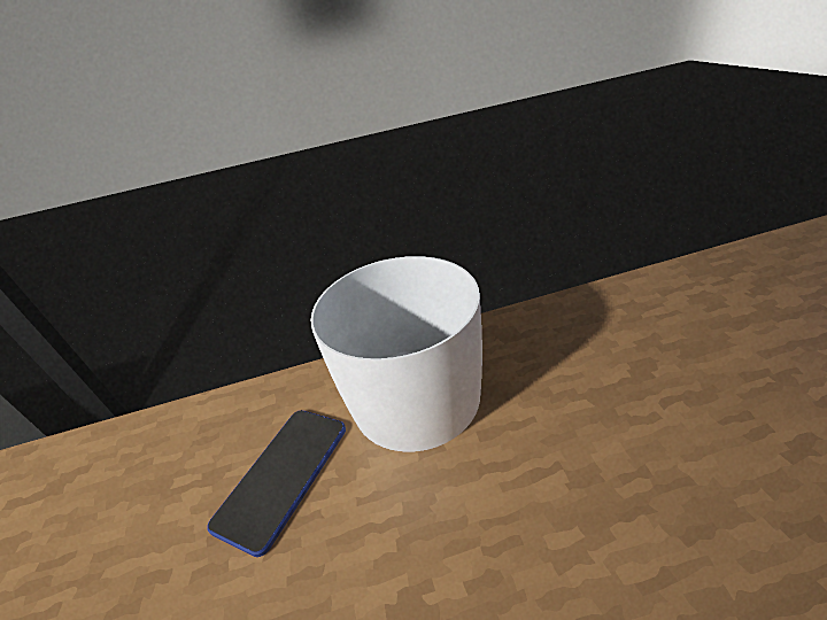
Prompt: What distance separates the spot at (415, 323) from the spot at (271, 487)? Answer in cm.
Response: 24.4cm

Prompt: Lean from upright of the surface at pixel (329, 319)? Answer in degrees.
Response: 1 deg

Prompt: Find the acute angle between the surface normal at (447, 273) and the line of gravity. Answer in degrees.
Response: 90 deg

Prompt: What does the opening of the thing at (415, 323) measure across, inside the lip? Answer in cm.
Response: 16.3cm

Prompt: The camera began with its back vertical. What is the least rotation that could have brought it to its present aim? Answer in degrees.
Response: 37 deg

